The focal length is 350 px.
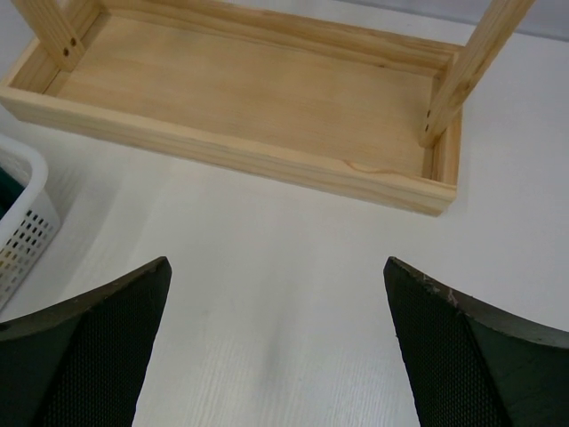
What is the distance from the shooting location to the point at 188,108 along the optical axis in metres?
0.477

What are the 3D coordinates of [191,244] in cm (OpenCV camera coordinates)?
(-10.7, 3.2, 40.3)

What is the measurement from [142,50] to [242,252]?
14.01 inches

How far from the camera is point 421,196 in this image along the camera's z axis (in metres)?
0.387

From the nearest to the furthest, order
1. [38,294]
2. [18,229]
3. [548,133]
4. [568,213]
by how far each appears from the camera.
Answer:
[18,229] < [38,294] < [568,213] < [548,133]

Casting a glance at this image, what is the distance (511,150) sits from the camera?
0.459 metres

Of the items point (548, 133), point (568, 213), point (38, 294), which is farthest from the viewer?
point (548, 133)

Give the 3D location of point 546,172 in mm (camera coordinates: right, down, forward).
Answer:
(339, -57, 446)

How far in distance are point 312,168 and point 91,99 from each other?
13.15 inches

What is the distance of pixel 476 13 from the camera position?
0.565 meters

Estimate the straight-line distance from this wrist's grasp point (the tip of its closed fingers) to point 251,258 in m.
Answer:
0.251

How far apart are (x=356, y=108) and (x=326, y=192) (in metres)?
0.136

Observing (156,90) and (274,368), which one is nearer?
(274,368)

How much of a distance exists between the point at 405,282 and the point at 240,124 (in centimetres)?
38.6

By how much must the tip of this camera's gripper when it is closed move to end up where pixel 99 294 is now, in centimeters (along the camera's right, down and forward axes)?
(-5.0, 0.2, -4.9)

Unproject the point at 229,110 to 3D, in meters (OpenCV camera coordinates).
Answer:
(-0.075, -0.145, 0.476)

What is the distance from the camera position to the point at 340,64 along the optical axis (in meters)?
0.510

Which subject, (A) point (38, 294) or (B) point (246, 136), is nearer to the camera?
(A) point (38, 294)

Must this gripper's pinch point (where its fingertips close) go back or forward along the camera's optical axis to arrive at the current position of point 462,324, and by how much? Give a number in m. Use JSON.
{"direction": "back", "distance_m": 0.063}

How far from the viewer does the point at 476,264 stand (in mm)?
395

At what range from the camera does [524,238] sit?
409 mm

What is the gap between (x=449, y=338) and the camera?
0.093 m

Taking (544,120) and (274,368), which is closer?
(274,368)

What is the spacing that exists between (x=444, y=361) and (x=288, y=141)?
0.387 meters

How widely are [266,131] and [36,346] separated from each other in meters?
0.419

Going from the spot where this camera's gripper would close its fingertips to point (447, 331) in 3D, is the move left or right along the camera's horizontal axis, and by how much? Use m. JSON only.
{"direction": "right", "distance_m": 0.048}

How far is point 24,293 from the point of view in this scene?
1.240ft
